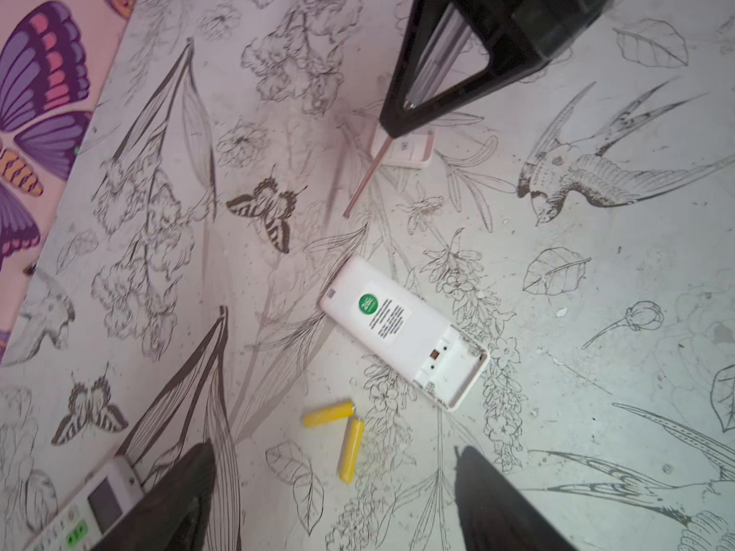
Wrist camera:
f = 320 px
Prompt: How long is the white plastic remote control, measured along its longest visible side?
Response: 5.1 inches.

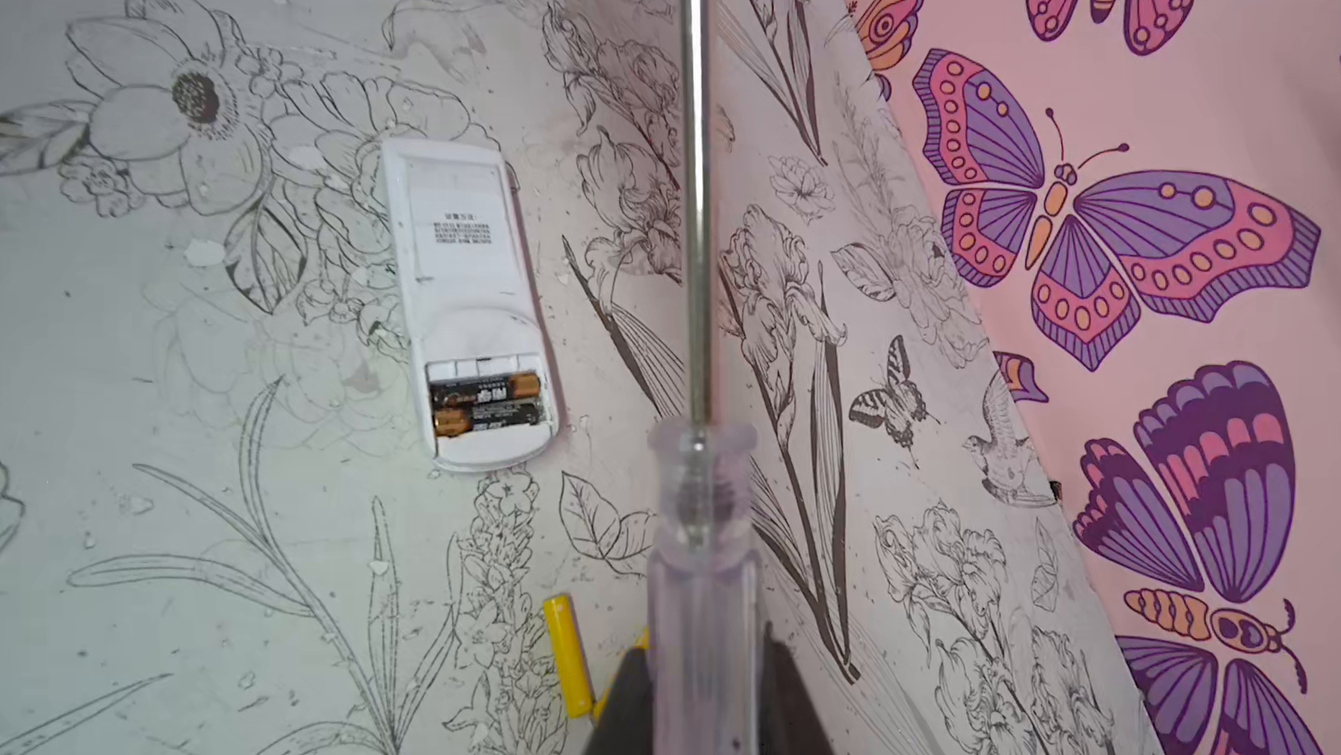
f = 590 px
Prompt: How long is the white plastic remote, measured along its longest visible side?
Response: 5.8 inches.

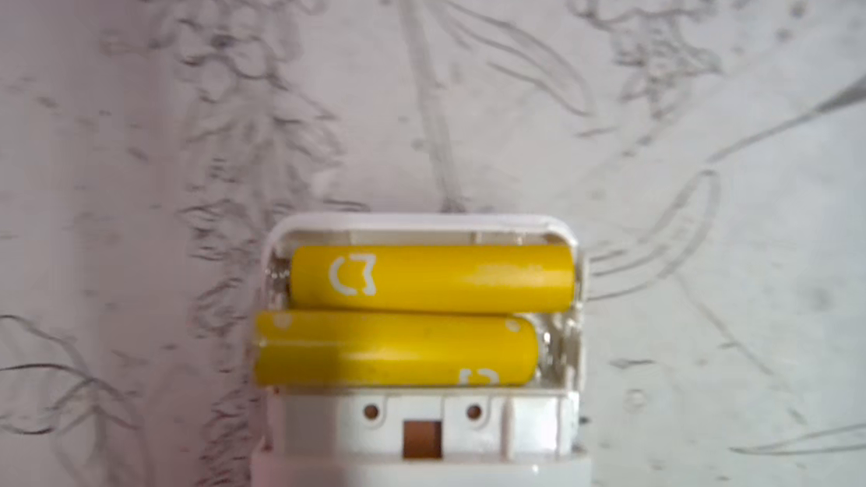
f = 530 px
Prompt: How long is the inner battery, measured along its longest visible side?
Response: 1.6 inches.

